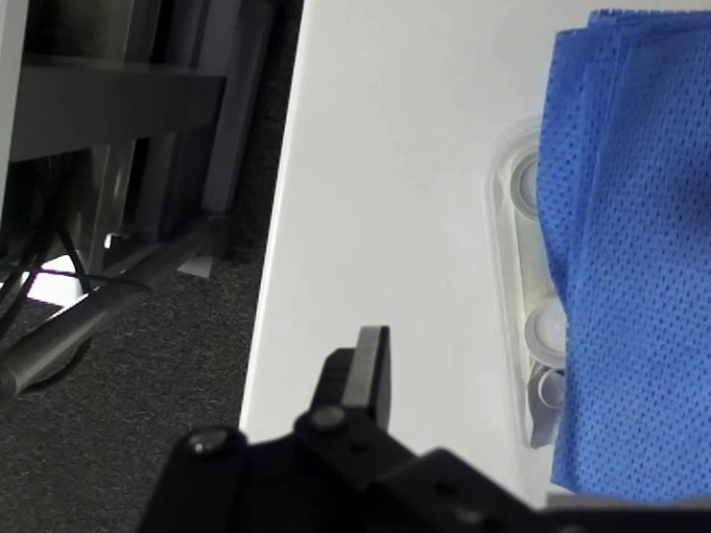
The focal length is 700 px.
(1) How far back from the lens is the spot at (631, 5)? Tell me briefly.
Solution: About 26.8cm.
(2) I need to know: is the spot at (108, 373) over 80cm from the camera?
Solution: Yes.
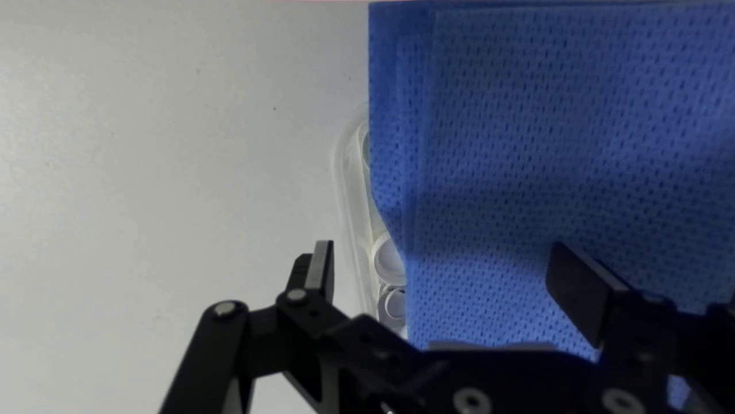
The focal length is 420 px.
(3) How far back from the lens is the spot at (356, 176)? Tell me briefly.
Solution: About 22.4cm.
(4) I need to know: is the spot at (244, 271) over 50cm from the camera?
Solution: No.
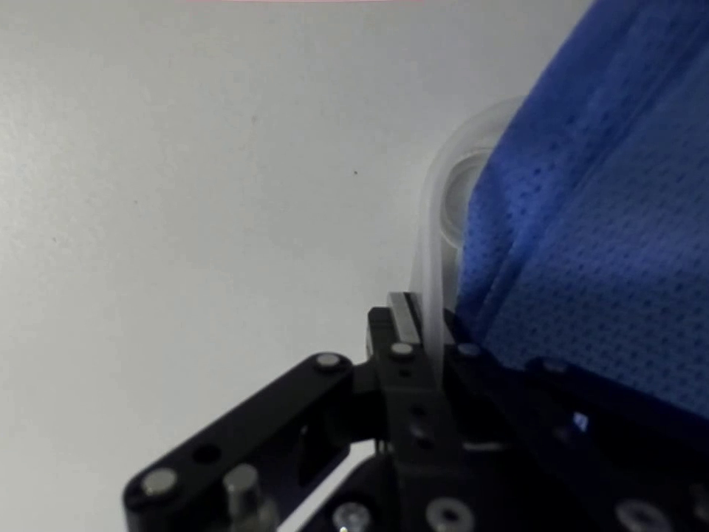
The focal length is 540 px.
(5) How far back from the lens is the spot at (394, 117)? Tell me briefly.
Solution: About 17.8cm.
(6) I need to know: is the spot at (570, 254) over 40cm from the camera?
Solution: No.
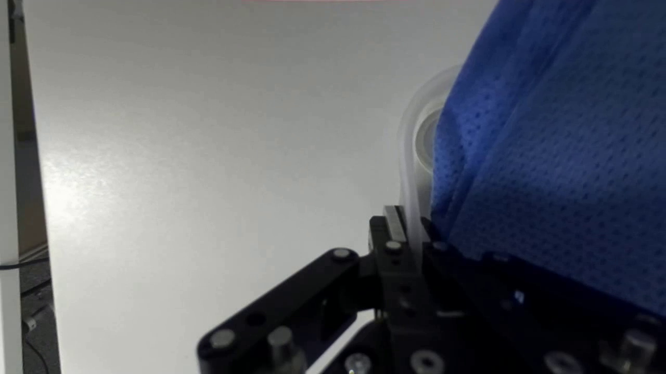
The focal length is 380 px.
(7) How far back from the lens is the spot at (114, 324)? Tell me briefly.
Solution: About 24.2cm.
(8) I need to know: is the spot at (229, 82) over 24cm from the camera?
Solution: No.
